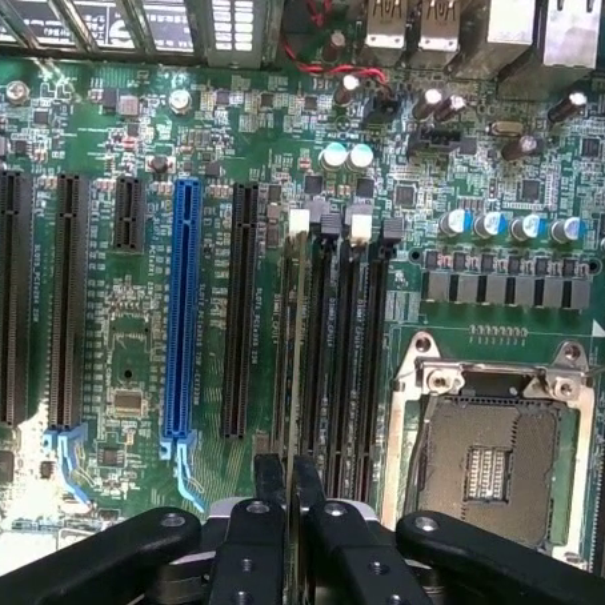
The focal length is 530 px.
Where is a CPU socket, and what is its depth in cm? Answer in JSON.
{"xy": [488, 467], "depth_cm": 19.3}
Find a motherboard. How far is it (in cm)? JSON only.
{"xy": [128, 360], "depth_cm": 19.0}
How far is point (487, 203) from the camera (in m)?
0.188
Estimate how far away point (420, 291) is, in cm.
19.0
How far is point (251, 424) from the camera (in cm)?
19.1
